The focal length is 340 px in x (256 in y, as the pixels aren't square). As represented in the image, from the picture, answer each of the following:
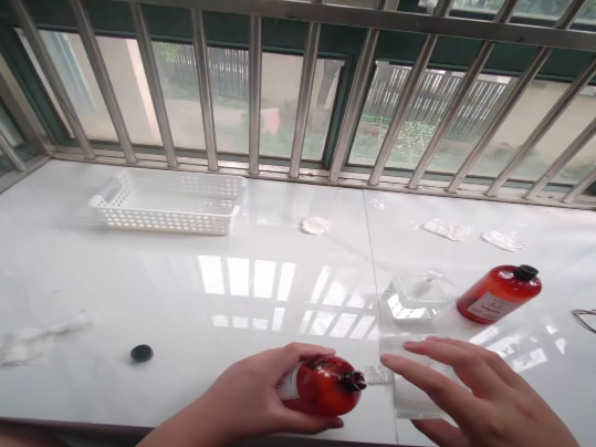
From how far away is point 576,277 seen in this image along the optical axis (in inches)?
35.44

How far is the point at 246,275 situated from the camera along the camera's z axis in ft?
4.10

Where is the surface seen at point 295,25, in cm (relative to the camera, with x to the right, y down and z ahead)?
(-0.5, -46.3, 64.6)

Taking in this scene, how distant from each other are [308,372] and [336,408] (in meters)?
0.05

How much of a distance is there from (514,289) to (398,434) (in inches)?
11.61

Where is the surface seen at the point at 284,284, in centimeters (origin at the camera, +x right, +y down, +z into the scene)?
(-5.3, 32.3, 134.3)

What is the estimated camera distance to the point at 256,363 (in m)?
0.34

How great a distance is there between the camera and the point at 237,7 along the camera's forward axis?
22.85 inches

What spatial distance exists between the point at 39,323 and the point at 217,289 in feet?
2.99

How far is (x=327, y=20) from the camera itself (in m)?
0.59

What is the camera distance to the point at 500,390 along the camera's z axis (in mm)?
241

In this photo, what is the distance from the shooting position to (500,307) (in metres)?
0.49

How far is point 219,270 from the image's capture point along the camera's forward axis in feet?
4.15

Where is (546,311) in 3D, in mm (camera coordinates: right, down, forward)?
(743, 349, 995)

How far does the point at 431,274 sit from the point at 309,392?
0.27 meters

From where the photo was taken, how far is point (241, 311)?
1.50 metres
